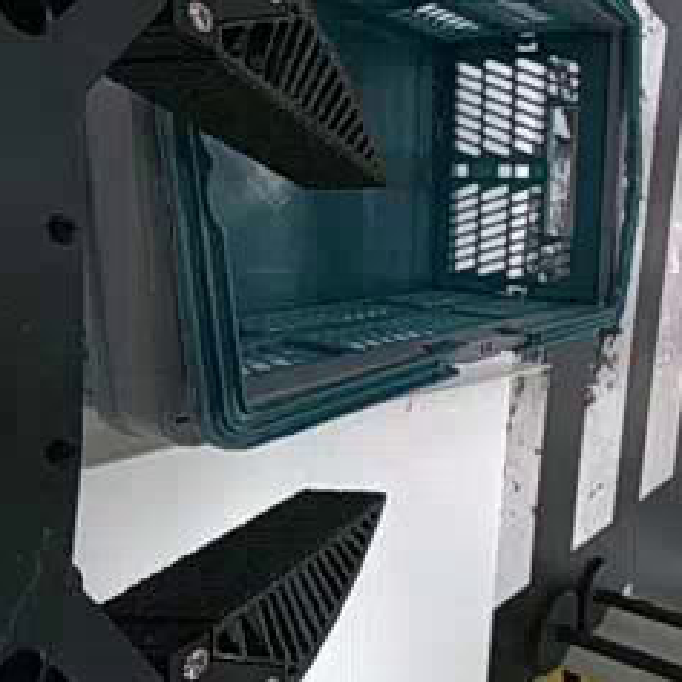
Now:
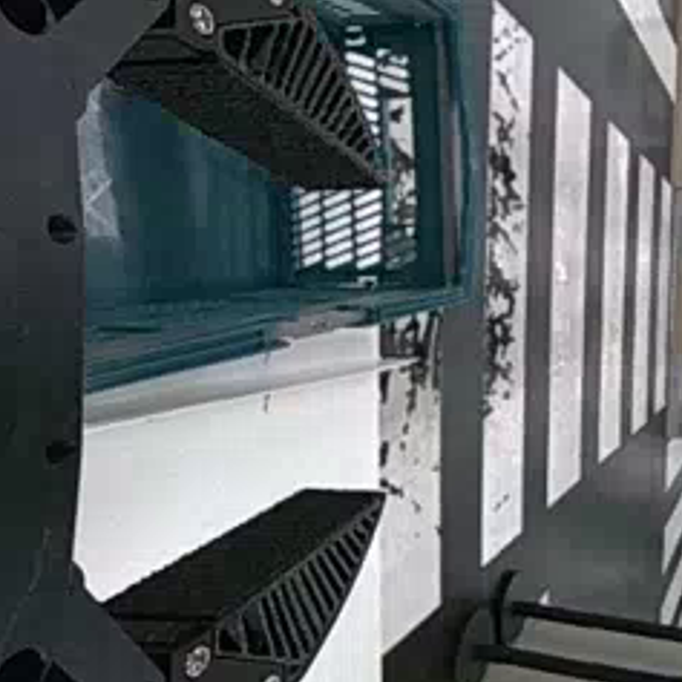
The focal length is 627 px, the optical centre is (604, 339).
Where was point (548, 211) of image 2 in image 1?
[667, 201]
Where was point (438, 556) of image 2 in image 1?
[532, 536]
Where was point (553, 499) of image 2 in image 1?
[646, 492]
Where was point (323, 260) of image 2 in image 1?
[475, 266]
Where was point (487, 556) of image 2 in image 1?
[577, 542]
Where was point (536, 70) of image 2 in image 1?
[667, 59]
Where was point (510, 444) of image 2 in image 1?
[609, 434]
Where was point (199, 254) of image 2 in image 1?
[366, 255]
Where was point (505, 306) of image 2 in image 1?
hidden
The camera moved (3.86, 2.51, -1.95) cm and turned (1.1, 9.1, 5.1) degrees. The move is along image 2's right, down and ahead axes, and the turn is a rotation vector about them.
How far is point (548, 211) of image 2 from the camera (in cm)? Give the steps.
Same point in image 1: (667, 201)
Lens distortion: small
Corrected for the turn = (667, 201) rotated by (-1.1, -9.1, -5.1) degrees = (555, 213)
Disparity in x = 555 - 548 = 7 px, too small to triangulate
Depth ≈ 306.5 cm
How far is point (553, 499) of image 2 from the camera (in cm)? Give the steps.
Same point in image 1: (646, 492)
Lens distortion: small
Corrected for the turn = (646, 492) rotated by (-1.1, -9.1, -5.1) degrees = (560, 505)
Disparity in x = 560 - 553 = 7 px, too small to triangulate
Depth ≈ 333.5 cm
